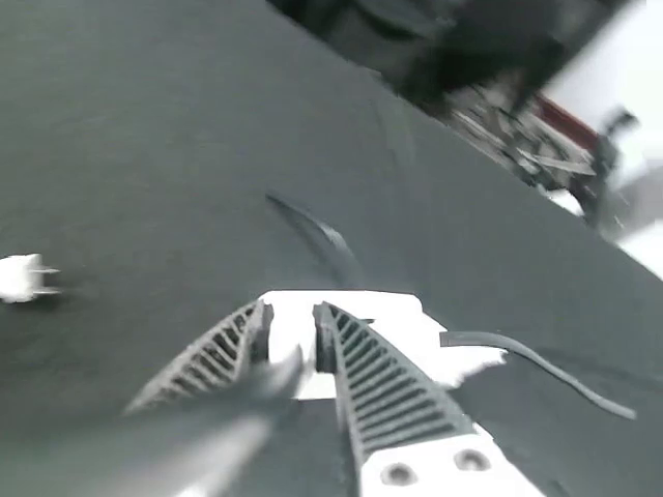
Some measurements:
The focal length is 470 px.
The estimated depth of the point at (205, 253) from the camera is 299mm.
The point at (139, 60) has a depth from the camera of 352mm.
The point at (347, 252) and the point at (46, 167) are 200mm apart.
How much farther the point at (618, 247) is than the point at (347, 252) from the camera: 77mm.
